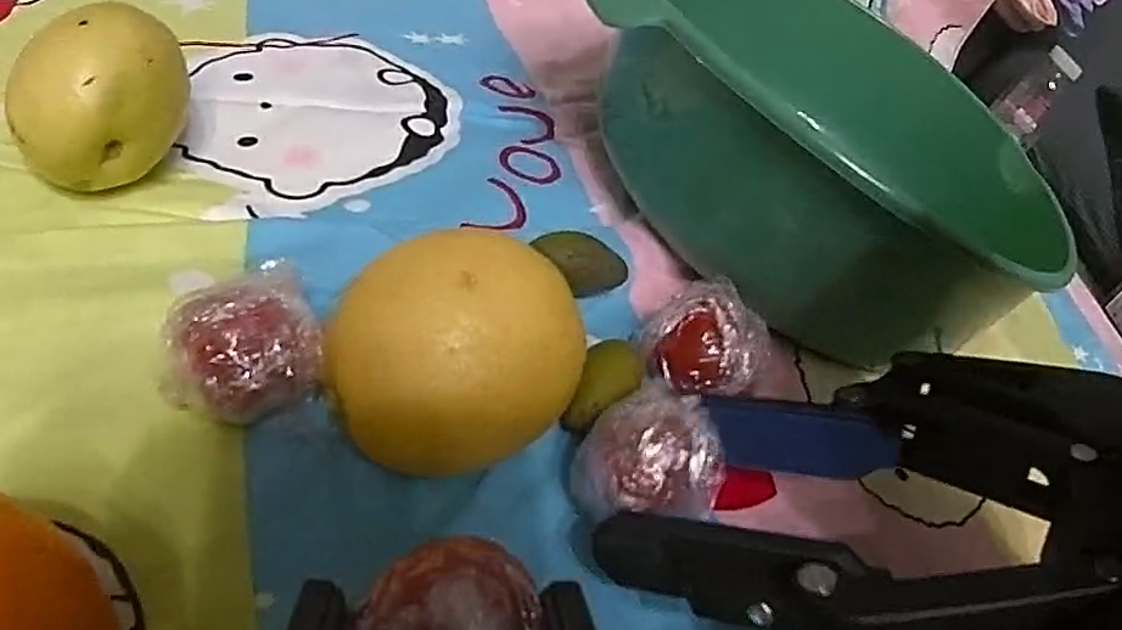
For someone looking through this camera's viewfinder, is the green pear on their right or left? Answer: Left.
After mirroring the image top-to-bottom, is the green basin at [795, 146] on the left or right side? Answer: Right.
